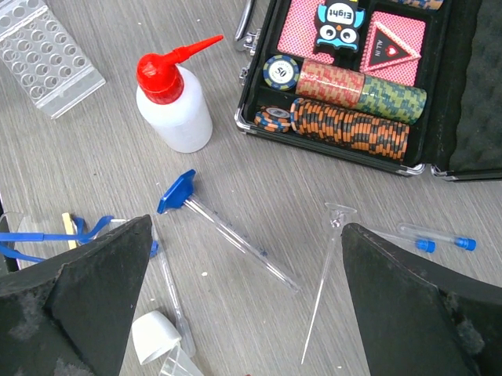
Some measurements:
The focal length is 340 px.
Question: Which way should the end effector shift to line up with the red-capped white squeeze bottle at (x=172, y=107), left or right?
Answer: Looks like left.

